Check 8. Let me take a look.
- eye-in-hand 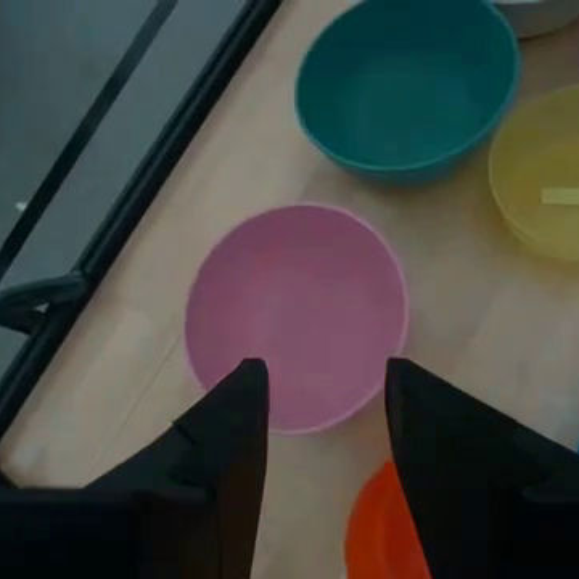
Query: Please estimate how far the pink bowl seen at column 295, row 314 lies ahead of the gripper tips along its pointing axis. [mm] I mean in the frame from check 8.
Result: 262mm.
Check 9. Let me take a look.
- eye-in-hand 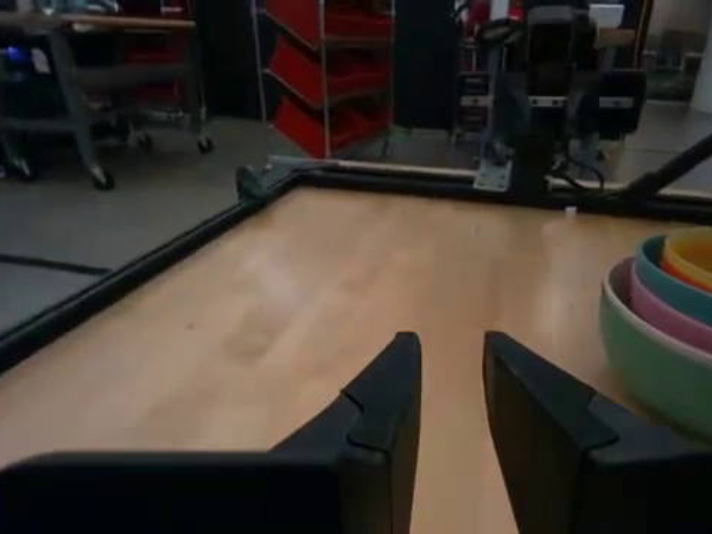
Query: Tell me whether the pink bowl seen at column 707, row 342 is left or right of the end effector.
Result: Right.
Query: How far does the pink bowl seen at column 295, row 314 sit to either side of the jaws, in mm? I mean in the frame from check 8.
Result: Left: 4mm.
